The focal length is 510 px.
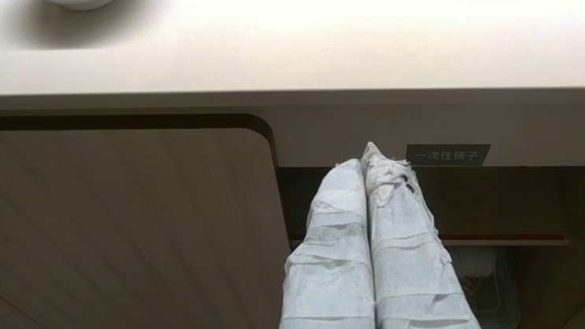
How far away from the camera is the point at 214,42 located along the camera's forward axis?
39.0 cm

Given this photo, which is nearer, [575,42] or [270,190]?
[575,42]

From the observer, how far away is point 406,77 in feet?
1.15

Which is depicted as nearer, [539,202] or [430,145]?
[430,145]

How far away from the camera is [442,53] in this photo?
363 mm

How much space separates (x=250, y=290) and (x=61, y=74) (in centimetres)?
34.7

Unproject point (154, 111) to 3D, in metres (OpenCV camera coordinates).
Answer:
(-0.102, -0.039, 0.387)

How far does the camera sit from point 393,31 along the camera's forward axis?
1.258 feet

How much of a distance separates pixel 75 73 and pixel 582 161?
1.345 ft

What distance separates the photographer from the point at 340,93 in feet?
1.15

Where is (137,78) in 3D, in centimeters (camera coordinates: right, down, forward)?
(-10.9, -6.0, 37.2)

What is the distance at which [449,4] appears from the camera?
0.40 meters

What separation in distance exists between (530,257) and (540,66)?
2.019ft

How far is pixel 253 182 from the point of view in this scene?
1.435 ft

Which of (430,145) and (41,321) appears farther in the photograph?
(41,321)

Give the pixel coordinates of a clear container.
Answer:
[494,293]

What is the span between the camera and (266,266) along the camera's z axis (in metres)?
0.57

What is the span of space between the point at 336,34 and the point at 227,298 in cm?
39.7
